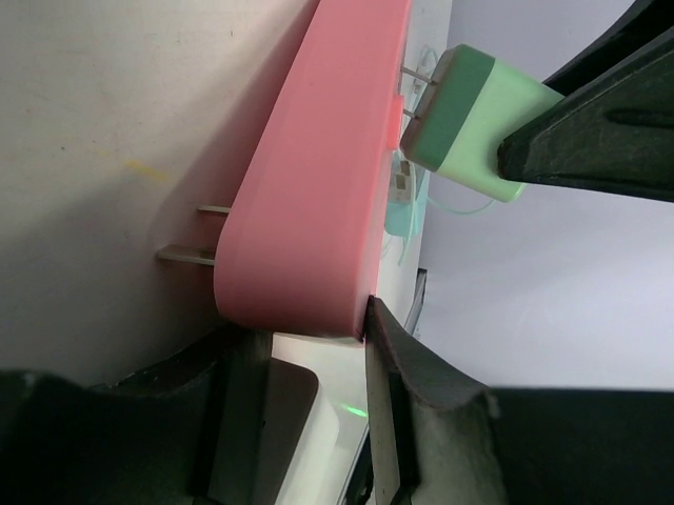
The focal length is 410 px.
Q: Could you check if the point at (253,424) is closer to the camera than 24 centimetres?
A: yes
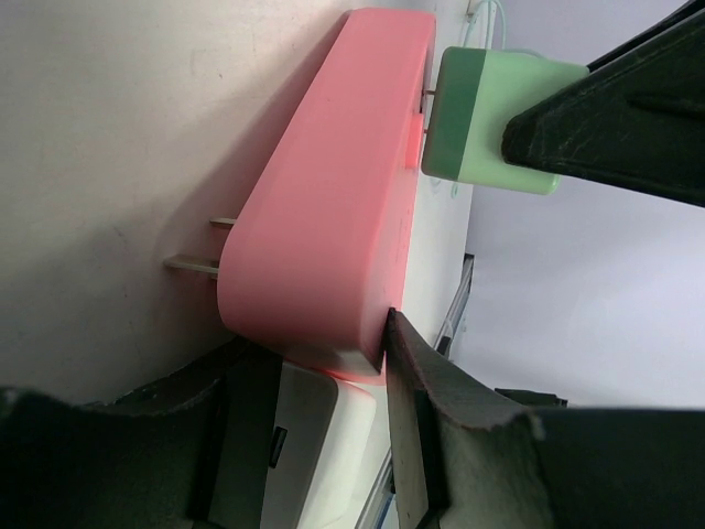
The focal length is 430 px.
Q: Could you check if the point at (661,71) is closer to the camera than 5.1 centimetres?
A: no
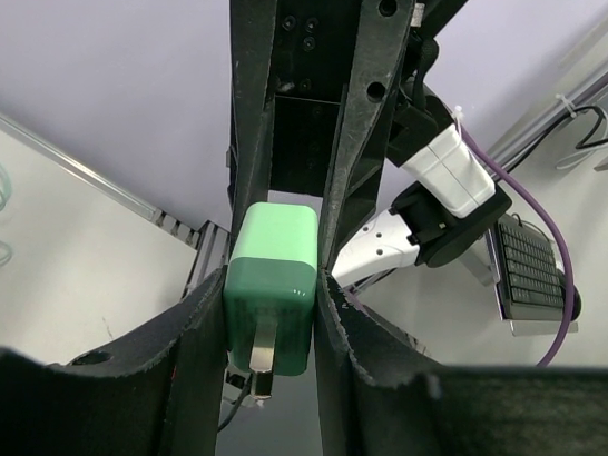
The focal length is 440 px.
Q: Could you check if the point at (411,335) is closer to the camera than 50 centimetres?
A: no
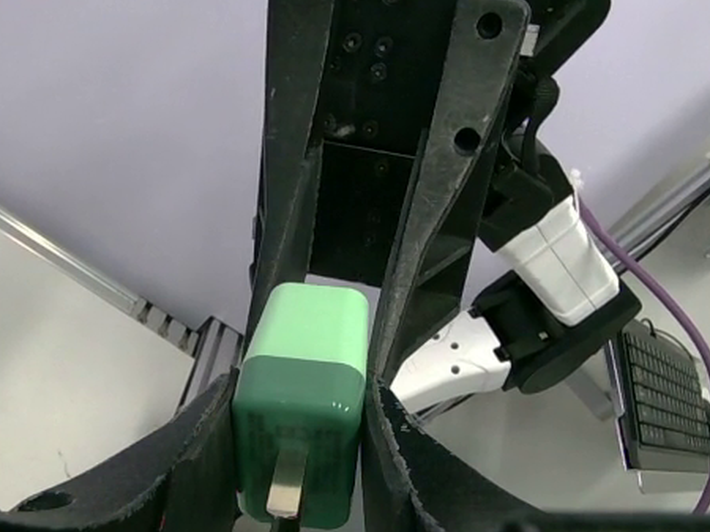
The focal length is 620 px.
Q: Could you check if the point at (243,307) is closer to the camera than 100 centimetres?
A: yes
